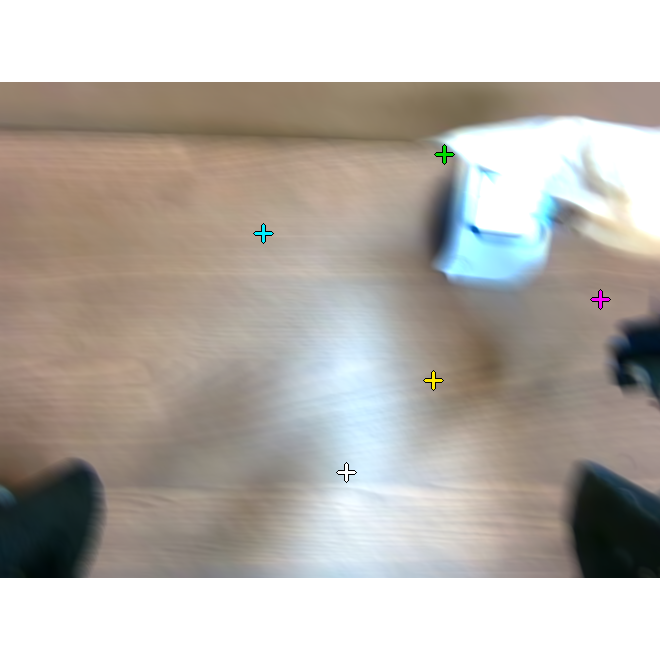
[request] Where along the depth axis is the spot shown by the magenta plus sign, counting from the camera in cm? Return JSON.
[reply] {"estimate_cm": 49.2}
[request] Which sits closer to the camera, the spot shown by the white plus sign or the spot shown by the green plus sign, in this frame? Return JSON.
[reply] {"estimate": "spot shown by the white plus sign"}
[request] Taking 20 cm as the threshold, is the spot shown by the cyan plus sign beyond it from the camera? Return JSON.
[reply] {"estimate": true}
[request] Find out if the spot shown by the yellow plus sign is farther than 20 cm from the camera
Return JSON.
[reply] {"estimate": true}
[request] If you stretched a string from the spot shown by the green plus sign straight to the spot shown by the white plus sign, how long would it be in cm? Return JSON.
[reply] {"estimate_cm": 37.1}
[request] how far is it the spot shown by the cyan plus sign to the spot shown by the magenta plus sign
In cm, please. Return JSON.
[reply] {"estimate_cm": 37.8}
